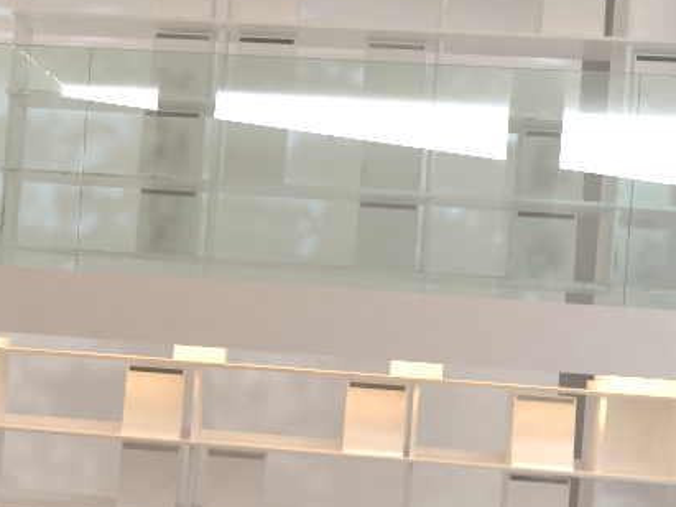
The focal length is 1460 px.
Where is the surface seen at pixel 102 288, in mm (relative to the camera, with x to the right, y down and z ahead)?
(-779, 115, 4799)

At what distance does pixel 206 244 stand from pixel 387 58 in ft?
5.20

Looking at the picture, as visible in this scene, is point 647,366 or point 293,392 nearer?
point 647,366

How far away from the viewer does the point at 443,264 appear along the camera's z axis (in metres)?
4.92

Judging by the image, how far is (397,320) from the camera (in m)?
4.80

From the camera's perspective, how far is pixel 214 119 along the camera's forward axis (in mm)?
4950

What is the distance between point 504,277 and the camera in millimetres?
4919

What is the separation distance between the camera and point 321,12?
29.6 feet

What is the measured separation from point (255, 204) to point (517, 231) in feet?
2.84

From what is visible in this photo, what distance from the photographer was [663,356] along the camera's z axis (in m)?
4.79

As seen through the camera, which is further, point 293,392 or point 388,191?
point 293,392

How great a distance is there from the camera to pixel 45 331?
15.7 feet

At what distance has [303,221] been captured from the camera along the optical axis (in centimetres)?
493

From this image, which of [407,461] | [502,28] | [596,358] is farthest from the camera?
[502,28]

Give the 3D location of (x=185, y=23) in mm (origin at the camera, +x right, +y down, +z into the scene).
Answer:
(-634, -948, 6070)

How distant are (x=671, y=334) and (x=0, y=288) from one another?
2.18 meters

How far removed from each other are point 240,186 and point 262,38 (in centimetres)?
143

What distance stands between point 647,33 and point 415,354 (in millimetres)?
2269

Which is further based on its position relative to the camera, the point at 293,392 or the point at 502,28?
the point at 293,392

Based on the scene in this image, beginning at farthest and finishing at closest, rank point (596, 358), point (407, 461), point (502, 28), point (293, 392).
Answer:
point (293, 392)
point (502, 28)
point (407, 461)
point (596, 358)

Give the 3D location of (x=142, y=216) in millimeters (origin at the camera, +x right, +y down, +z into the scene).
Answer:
(-663, -127, 4927)

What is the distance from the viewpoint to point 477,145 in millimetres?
4947

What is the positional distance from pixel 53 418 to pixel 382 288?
2.04 metres
